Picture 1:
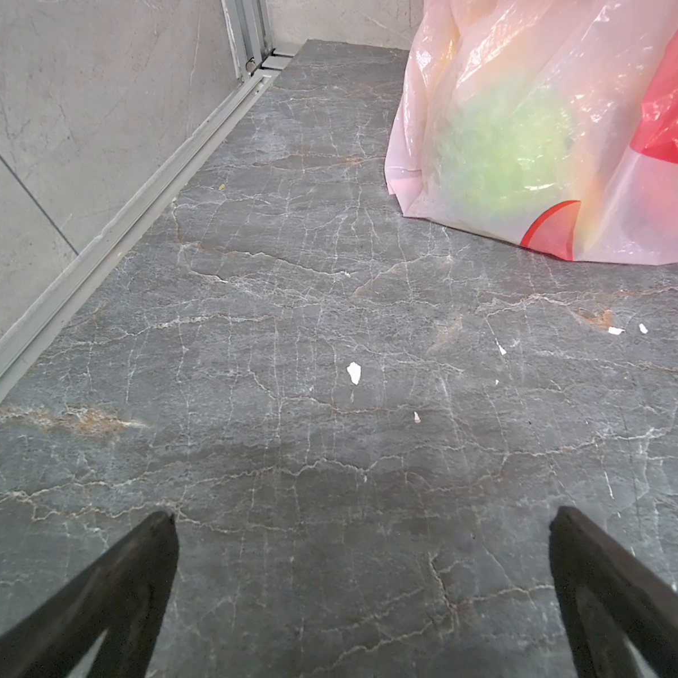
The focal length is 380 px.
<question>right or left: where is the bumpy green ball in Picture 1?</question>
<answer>Right</answer>
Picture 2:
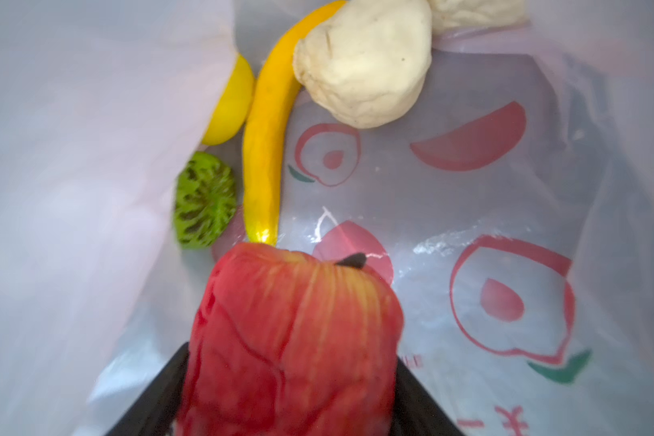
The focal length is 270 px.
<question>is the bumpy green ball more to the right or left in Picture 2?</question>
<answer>Left</answer>
